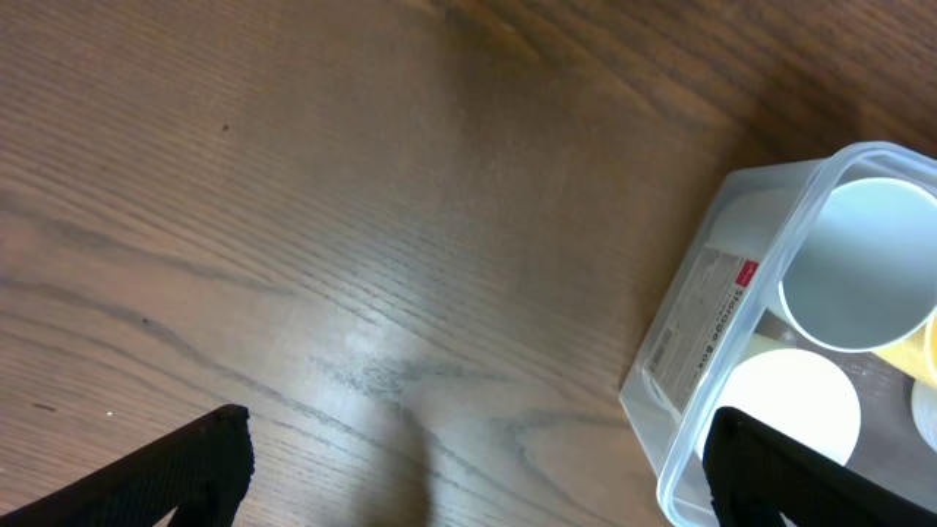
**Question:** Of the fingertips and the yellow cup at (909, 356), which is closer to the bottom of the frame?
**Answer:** The fingertips.

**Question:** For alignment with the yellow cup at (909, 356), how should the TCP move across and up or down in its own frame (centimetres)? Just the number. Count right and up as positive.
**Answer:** 21, -6

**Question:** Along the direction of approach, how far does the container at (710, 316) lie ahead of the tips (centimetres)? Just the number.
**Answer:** 12

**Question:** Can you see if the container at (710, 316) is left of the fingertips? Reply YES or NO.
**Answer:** NO.

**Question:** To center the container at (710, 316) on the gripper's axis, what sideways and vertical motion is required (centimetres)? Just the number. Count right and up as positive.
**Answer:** 11, -5

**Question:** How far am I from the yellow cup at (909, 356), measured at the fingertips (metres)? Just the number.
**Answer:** 0.24

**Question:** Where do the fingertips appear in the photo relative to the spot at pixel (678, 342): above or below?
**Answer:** Below.

